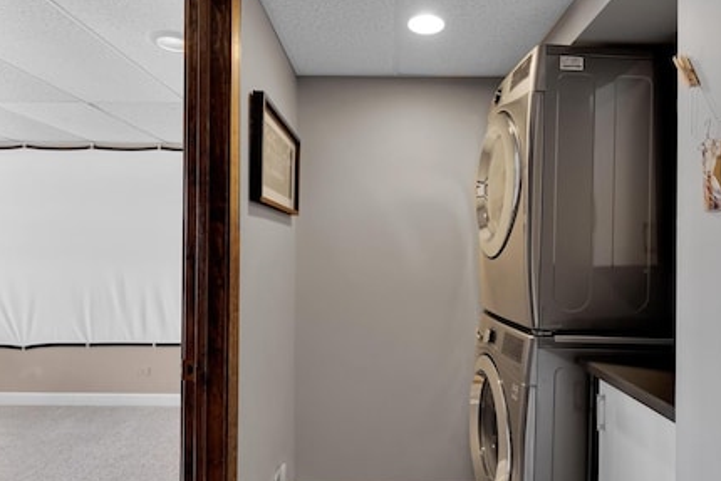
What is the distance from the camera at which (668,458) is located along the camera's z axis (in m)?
1.38

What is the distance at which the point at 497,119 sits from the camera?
2284 mm

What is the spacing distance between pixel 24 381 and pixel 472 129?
12.5ft

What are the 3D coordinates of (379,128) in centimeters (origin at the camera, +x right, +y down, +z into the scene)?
(10, -57, 296)

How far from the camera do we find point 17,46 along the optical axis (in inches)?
97.5

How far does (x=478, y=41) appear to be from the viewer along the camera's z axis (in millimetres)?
2456

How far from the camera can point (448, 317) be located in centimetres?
292

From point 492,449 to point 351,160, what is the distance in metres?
1.54

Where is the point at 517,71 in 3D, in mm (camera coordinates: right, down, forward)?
(573, -616, 2082)

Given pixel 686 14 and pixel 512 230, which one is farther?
pixel 512 230

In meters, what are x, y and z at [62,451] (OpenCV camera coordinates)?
(-1.84, 1.31, 3.66)

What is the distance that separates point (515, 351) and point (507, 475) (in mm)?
457

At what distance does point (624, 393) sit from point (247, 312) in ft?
3.95

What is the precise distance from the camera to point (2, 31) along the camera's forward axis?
2319 mm

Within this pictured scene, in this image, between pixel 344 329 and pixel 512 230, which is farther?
pixel 344 329

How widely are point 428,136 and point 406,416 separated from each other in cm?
144

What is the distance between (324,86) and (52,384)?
10.8 ft

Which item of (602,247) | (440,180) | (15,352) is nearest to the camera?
(602,247)

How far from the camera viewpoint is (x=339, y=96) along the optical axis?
298 cm

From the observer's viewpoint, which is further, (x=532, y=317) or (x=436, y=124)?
(x=436, y=124)

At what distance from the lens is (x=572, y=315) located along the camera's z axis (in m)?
1.88

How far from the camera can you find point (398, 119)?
117 inches

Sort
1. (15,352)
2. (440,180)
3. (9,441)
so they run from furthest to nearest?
1. (15,352)
2. (9,441)
3. (440,180)
